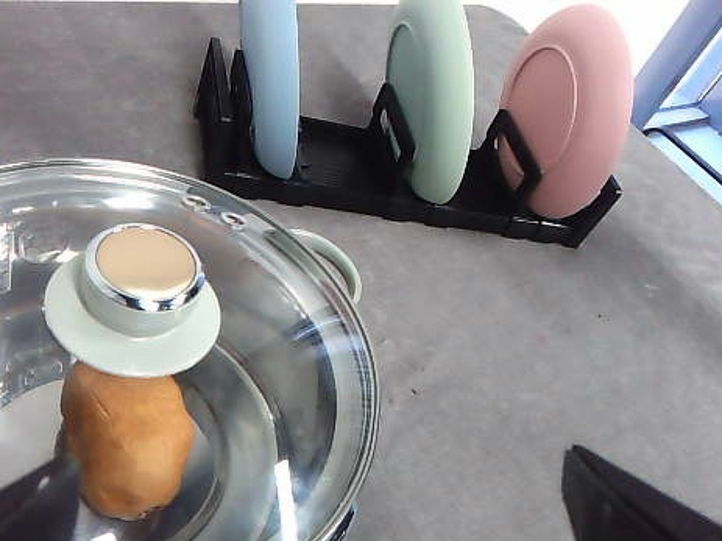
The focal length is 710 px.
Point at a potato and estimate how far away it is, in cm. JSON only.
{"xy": [127, 445], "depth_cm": 33.3}
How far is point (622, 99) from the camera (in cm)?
61.8
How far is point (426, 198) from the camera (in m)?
0.677
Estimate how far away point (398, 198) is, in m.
0.677
